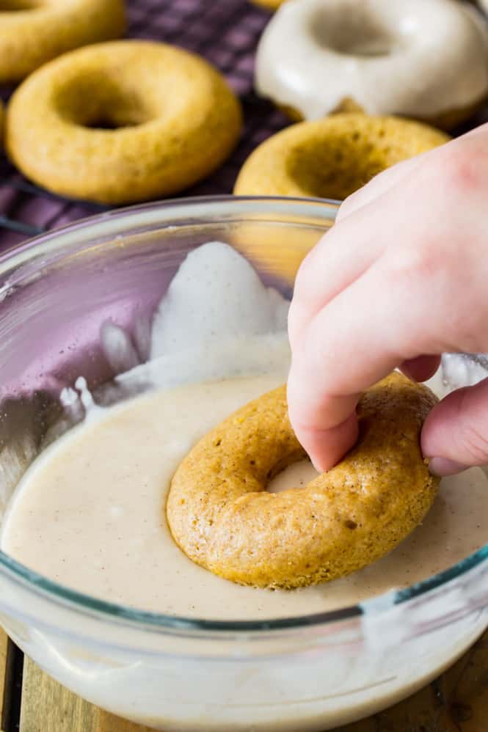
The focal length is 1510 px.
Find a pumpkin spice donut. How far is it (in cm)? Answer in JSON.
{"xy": [312, 511], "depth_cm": 41.2}
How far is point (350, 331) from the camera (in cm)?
36.2
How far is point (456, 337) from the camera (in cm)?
35.5
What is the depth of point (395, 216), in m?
0.360
